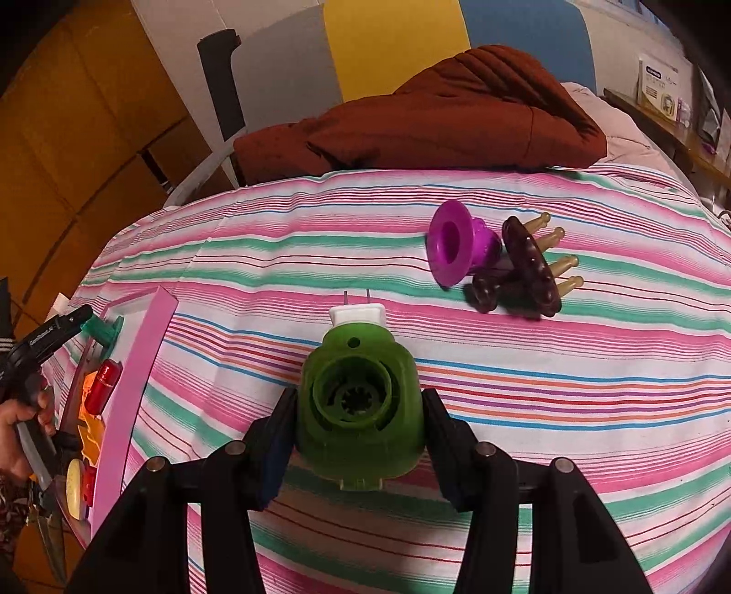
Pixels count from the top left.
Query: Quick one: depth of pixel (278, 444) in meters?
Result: Somewhere near 0.082m.
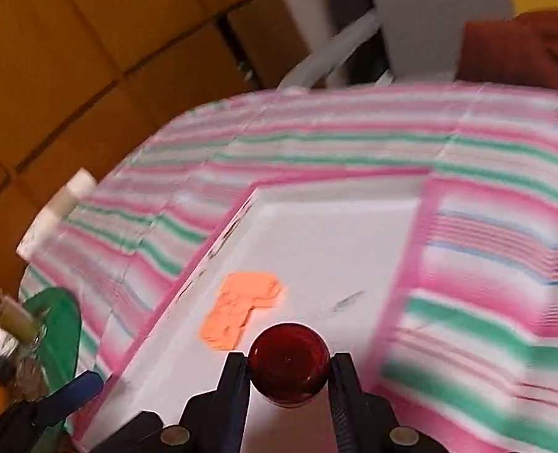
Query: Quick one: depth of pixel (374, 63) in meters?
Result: Somewhere near 1.078m.
